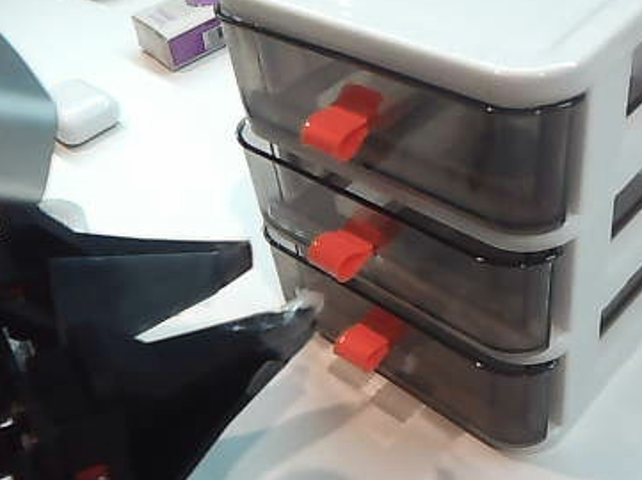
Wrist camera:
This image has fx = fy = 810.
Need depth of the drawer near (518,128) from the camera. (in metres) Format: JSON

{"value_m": 0.207}

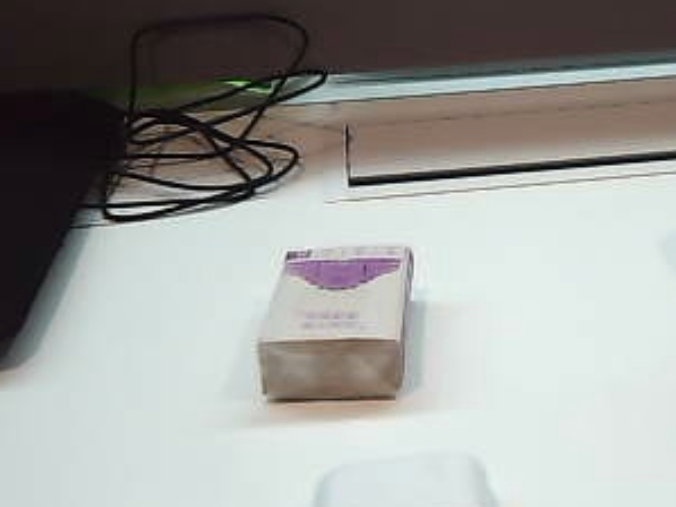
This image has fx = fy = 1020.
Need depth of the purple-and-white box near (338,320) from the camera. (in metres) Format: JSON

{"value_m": 0.391}

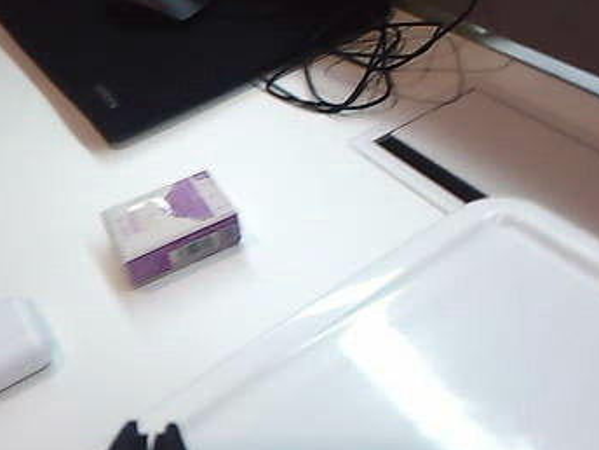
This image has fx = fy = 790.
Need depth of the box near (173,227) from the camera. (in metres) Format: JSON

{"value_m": 0.470}

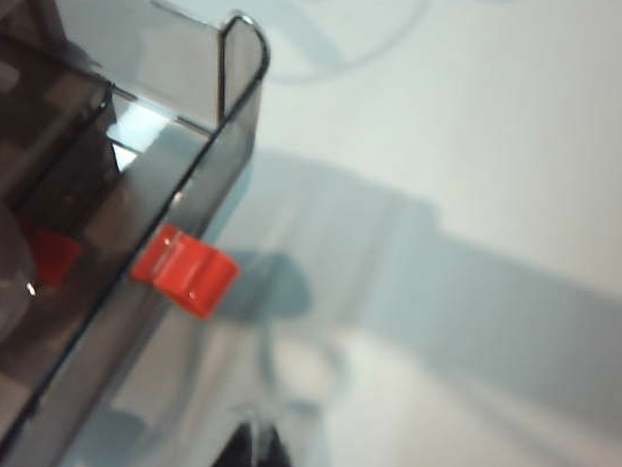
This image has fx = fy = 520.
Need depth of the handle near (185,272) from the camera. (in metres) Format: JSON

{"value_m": 0.129}

